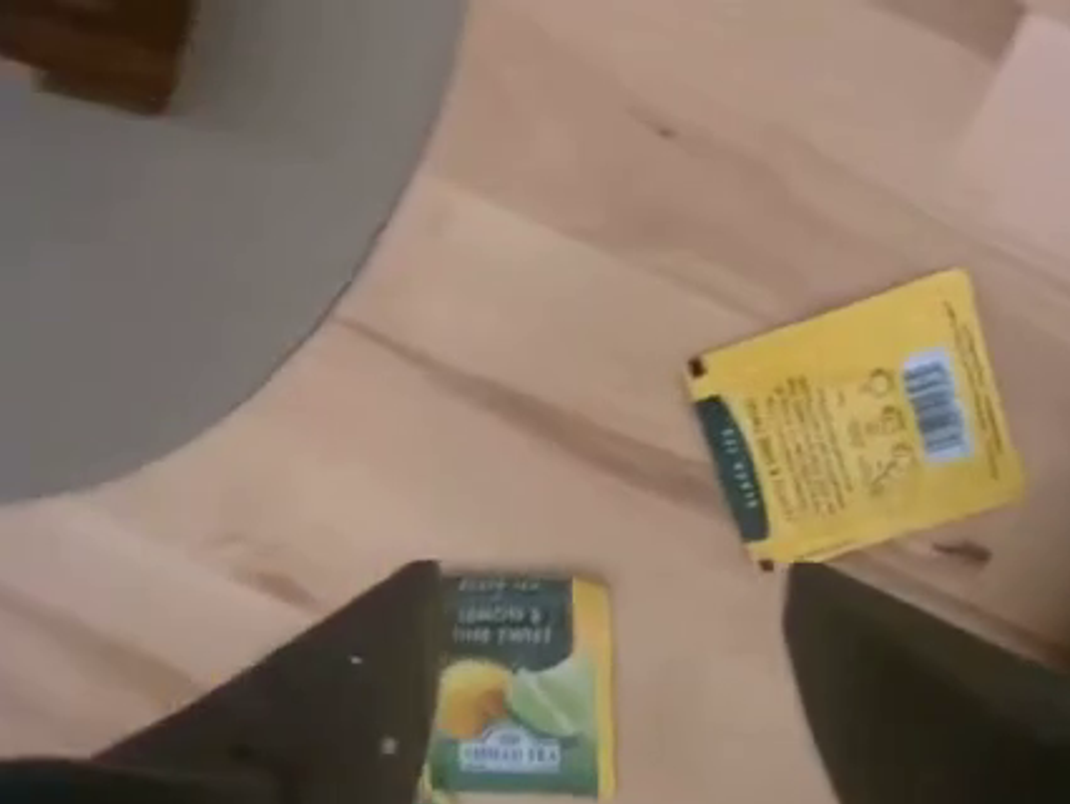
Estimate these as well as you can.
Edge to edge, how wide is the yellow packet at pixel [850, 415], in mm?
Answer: 76
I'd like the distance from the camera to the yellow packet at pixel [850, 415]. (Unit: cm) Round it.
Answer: 22
